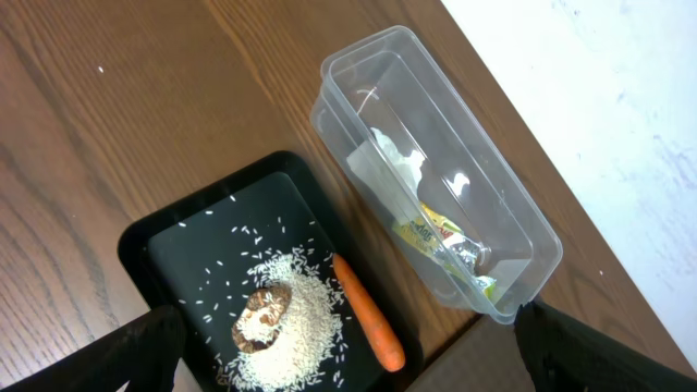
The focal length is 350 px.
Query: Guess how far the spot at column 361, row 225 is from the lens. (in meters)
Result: That's 0.421 meters.
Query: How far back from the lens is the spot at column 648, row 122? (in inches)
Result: About 17.8 inches.
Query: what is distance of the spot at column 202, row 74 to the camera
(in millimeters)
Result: Roughly 397 millimeters from the viewpoint.
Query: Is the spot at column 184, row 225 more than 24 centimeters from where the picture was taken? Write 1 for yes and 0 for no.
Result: 1
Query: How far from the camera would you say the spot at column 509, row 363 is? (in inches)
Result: Somewhere near 17.7 inches.
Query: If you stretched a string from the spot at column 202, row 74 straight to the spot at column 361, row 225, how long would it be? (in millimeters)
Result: About 251 millimeters.
